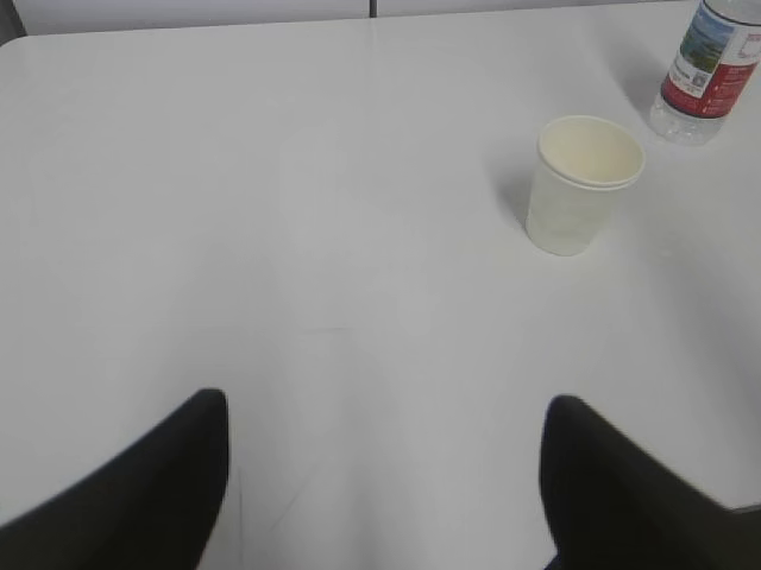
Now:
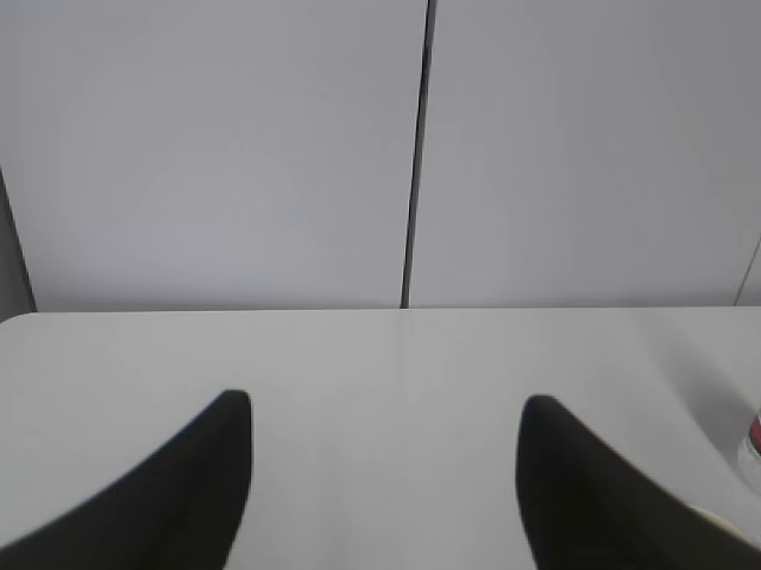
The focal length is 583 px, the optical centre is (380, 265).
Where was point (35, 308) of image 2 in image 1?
[23, 30]
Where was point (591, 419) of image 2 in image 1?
[532, 93]
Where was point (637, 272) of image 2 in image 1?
out of view
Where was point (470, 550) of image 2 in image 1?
[425, 181]
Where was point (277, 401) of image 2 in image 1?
[263, 92]
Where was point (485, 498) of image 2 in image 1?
[439, 150]
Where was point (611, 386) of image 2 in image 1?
[554, 68]
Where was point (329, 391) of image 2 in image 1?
[308, 83]
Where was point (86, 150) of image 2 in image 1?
out of view
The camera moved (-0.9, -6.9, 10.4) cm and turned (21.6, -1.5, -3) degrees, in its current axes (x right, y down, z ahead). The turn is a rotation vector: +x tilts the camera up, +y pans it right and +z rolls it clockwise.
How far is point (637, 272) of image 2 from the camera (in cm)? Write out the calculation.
In image 1: out of view, so can't triangulate
Depth by eye ≈ 68.5 cm
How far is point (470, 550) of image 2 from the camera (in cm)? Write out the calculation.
In image 1: (425, 181)
Lens distortion: small
With the camera's turn undone = (425, 181) rotated by (-21.6, 1.5, 3) degrees = (440, 407)
Disparity in y = 407 - 550 = -143 px
Pixels from centre = 407 - 265 = 142 px
Depth = (focal length · move down - pixels from centre · move ahead) / disparity = (583 · (-6.9) - 142 · 10.4) / (-143) = (-4022.7 - 1476.8) / (-143) = -5499.5 / (-143) = 38.5 cm
